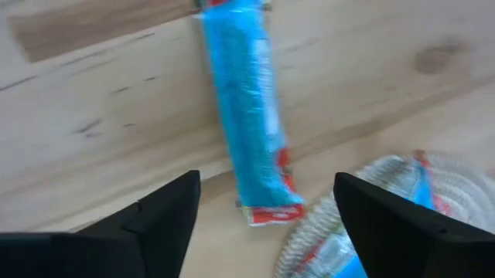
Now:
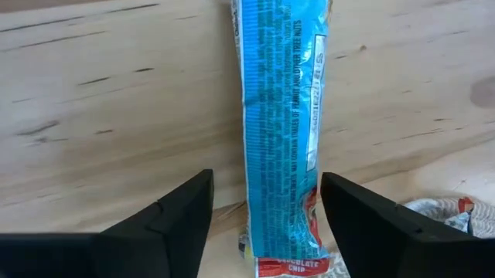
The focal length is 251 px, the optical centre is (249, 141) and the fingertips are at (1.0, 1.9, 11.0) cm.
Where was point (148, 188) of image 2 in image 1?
[167, 162]
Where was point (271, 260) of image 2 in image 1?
[261, 211]
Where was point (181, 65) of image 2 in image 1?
[174, 72]
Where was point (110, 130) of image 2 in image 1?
[132, 124]
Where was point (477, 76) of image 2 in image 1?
[415, 51]
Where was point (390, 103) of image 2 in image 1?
[343, 79]
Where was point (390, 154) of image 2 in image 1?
[354, 121]
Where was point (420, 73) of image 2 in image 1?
[363, 54]
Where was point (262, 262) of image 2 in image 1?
[255, 213]
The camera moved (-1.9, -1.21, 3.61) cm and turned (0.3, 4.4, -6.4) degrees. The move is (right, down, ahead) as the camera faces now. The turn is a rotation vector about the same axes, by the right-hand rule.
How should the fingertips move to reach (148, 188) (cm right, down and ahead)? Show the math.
Match in image 1: (167, 162)
Lens distortion: small
With the camera's turn undone = (167, 162) rotated by (-0.3, -4.4, 6.4) degrees = (143, 153)
Parallax in y = 153 - 188 = -35 px
Pixels from centre = 153 - 141 = 12 px
Depth = (focal length * move down - pixels from centre * move ahead) / parallax = (251 * (-1.21) - 12 * 3.61) / (-35) = (-303.71 - 43.32) / (-35) = -347.03 / (-35) = 9.9 cm
Right of the camera = (x - centre x) * depth / focal length = (148 - 249) * 9.9 / 251 = -4.0 cm
Down from the camera = (y - centre y) * depth / focal length = (188 - 141) * 9.9 / 251 = 1.9 cm
From the fingertips = (right, down, depth) - fingertips = (-4.0, 1.9, 9.9) - (1.0, 1.9, 11.0) = (-5.0, 0.0, -1.1) cm
Would closing now pinch that exact spot? no
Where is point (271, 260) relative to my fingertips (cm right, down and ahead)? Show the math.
Match in image 1: (261, 211)
Lens distortion: small
With the camera's turn undone = (261, 211) rotated by (-0.3, -4.4, 6.4) degrees = (234, 212)
Parallax in y = 212 - 260 = -48 px
Pixels from centre = 212 - 141 = 71 px
Depth = (focal length * move down - pixels from centre * move ahead) / parallax = (251 * (-1.21) - 71 * 3.61) / (-48) = (-303.71 - 256.31) / (-48) = -560.02 / (-48) = 11.7 cm
Right of the camera = (x - centre x) * depth / focal length = (271 - 249) * 11.7 / 251 = 1.0 cm
Down from the camera = (y - centre y) * depth / focal length = (260 - 141) * 11.7 / 251 = 5.5 cm
From the fingertips = (right, down, depth) - fingertips = (1.0, 5.5, 11.7) - (1.0, 1.9, 11.0) = (0.0, 3.6, 0.7) cm
Would closing now pinch that exact spot? no
